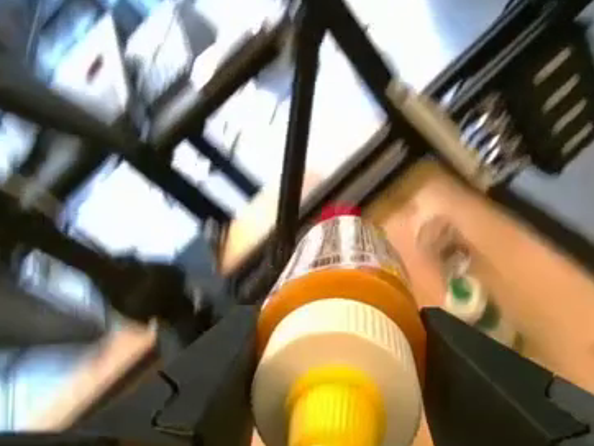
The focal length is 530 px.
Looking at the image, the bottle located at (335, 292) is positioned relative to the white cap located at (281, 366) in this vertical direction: up.
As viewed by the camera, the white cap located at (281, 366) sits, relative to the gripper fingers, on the left.
